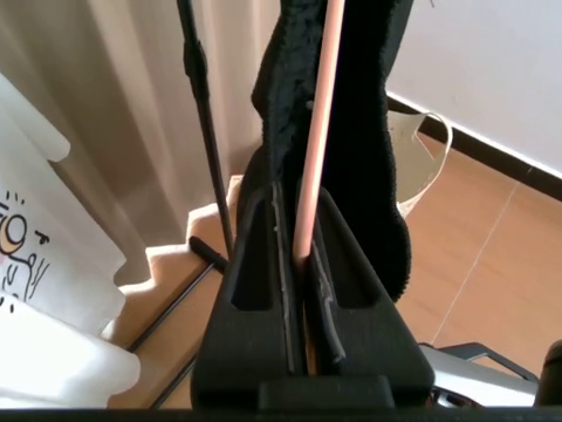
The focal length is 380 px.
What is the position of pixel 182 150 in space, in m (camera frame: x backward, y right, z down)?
(-1.060, -0.275, -0.171)

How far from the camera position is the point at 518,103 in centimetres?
123.2

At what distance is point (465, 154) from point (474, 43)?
1.357 feet

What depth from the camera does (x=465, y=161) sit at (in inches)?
57.11

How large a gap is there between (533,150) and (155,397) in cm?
139.9

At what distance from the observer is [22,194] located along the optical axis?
1.632 ft

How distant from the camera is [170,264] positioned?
1.233 m

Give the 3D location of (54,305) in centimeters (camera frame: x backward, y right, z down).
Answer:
(-60.5, -37.0, 15.4)

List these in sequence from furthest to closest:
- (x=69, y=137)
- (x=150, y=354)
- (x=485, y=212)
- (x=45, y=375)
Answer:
(x=485, y=212) → (x=150, y=354) → (x=69, y=137) → (x=45, y=375)

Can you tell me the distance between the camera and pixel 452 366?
0.815m

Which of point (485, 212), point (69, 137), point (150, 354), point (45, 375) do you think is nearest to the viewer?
point (45, 375)

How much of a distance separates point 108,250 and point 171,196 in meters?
0.273

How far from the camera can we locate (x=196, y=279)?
46.90 inches

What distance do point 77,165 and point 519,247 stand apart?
1.296m

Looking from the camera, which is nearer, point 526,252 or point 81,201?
point 81,201

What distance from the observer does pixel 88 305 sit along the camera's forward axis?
0.715 m

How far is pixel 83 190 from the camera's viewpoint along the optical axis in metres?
0.752

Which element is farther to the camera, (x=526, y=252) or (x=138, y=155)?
(x=526, y=252)

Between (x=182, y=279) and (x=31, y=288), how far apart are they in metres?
0.674

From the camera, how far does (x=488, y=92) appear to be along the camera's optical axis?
1263mm

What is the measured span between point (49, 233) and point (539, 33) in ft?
4.231

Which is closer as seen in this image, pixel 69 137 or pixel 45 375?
pixel 45 375

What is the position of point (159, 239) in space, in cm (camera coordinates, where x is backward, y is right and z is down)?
(-119.1, -38.0, 8.9)
